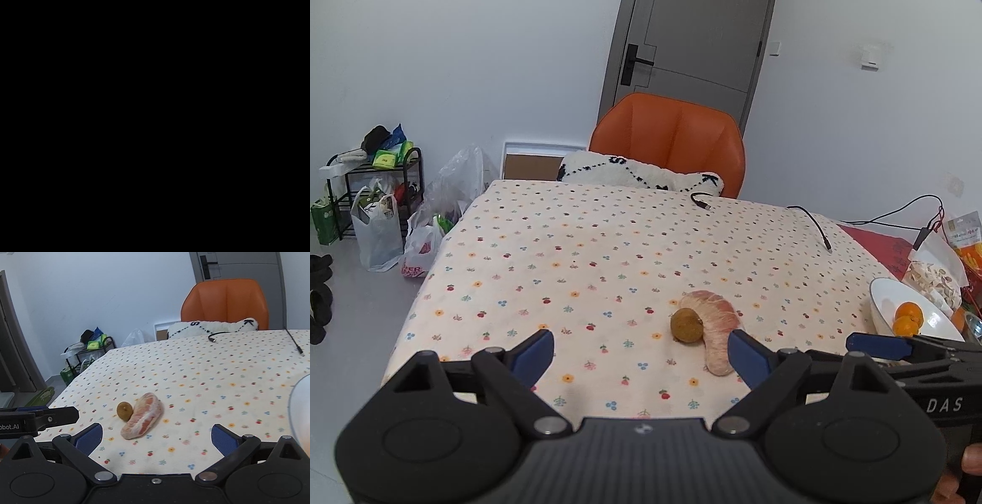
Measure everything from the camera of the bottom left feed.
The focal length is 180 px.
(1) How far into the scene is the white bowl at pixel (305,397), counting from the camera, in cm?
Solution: 16.6 centimeters
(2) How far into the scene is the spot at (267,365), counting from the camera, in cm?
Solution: 29.6 centimeters
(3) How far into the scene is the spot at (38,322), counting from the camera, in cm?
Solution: 207.3 centimeters
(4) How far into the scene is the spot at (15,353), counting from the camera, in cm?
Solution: 218.9 centimeters
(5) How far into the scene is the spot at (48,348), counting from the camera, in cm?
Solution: 227.6 centimeters
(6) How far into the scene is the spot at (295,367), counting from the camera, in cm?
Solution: 26.4 centimeters
